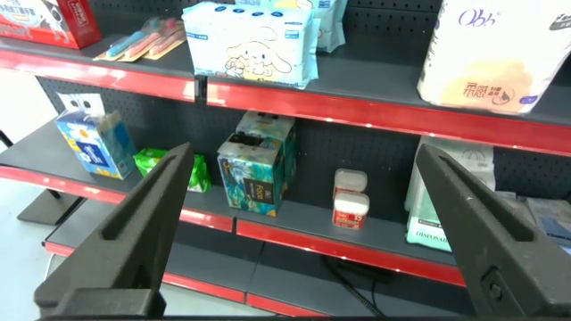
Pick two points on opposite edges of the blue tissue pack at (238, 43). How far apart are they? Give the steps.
True span ≈ 20.6 cm
Edges: (187, 39), (315, 50)
Span in pixels = sqrt((315 - 187)^2 + (50 - 39)^2) = 128 px
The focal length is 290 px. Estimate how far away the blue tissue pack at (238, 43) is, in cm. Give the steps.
Depth = focal length * true span / span in pixels = 290 * 20.6 / 128 = 46.7 cm
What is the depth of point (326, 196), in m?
0.816
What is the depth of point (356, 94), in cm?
45.6
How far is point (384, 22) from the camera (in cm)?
62.6
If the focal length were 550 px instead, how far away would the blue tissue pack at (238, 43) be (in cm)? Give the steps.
Depth = focal length * true span / span in pixels = 550 * 20.6 / 128 = 88.5 cm
